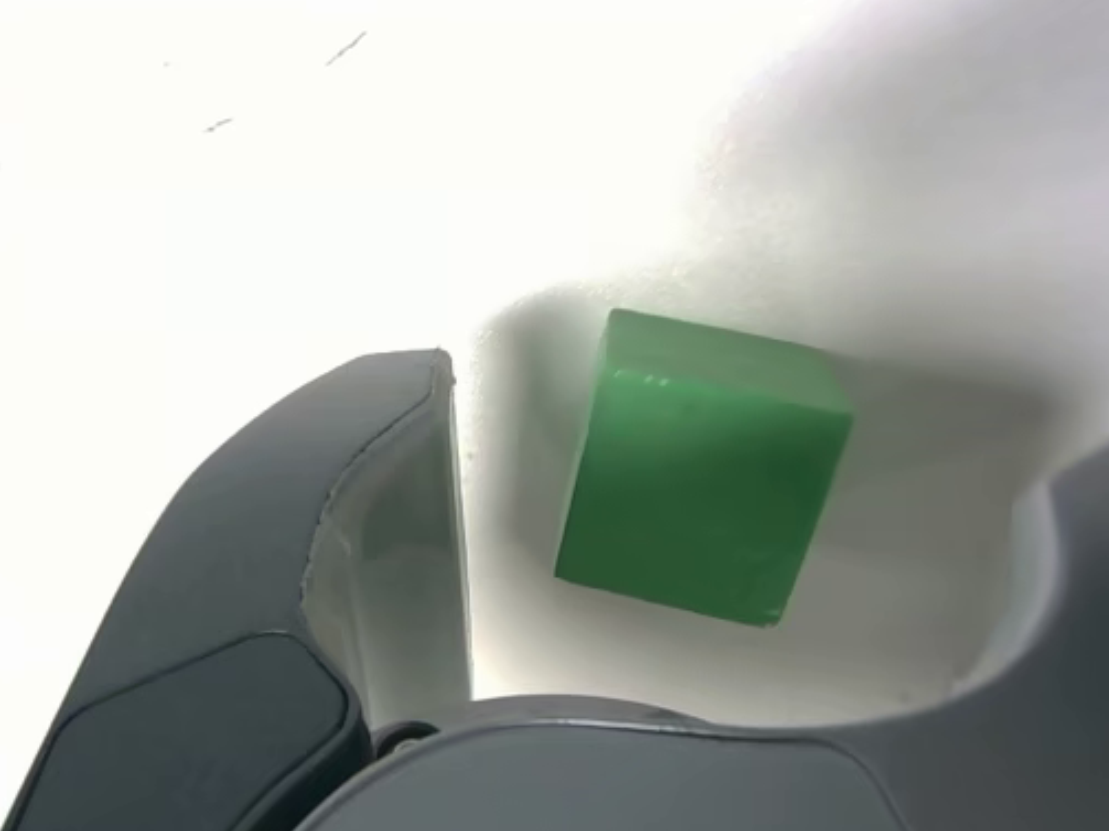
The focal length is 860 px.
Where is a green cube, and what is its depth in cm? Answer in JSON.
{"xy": [719, 426], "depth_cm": 13.1}
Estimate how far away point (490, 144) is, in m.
0.161
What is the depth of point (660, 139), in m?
0.154
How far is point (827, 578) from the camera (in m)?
0.179
